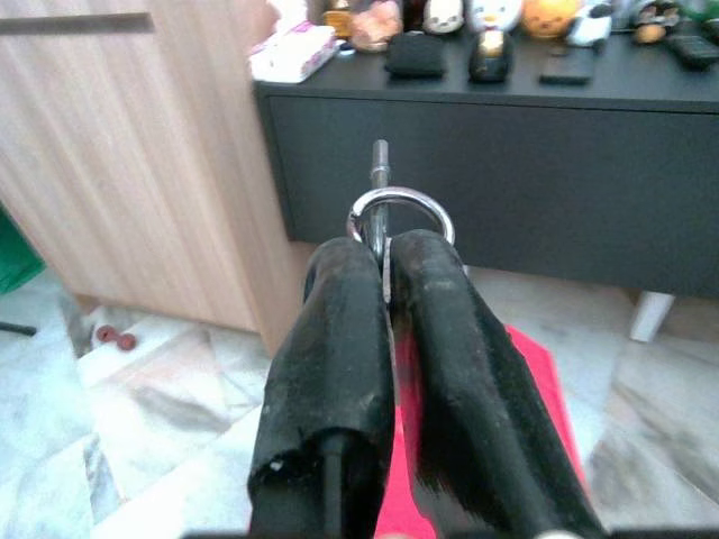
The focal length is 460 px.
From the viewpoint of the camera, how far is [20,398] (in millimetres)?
1027

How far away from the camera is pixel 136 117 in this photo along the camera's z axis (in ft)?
2.317

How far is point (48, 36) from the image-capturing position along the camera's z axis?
0.657 metres

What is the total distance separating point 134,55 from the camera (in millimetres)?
631

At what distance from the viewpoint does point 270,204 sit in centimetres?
92.4

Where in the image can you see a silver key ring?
(402,209)

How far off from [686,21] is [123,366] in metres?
1.390

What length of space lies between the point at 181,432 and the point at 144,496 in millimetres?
130

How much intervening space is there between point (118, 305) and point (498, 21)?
1084 millimetres

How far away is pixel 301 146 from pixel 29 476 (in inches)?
32.85

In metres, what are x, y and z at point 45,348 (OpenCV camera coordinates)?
(-0.787, 0.224, 1.141)

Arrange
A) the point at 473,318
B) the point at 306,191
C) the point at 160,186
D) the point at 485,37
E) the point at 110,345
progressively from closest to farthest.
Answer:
the point at 473,318 → the point at 485,37 → the point at 160,186 → the point at 306,191 → the point at 110,345

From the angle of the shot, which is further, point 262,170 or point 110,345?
point 110,345

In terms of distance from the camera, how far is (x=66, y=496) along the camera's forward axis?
2.780 ft

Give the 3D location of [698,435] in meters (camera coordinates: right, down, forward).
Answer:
(0.641, 0.328, 0.839)

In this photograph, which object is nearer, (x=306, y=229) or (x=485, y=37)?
(x=485, y=37)

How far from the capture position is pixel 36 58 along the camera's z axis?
693 millimetres

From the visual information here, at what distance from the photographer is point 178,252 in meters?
0.904
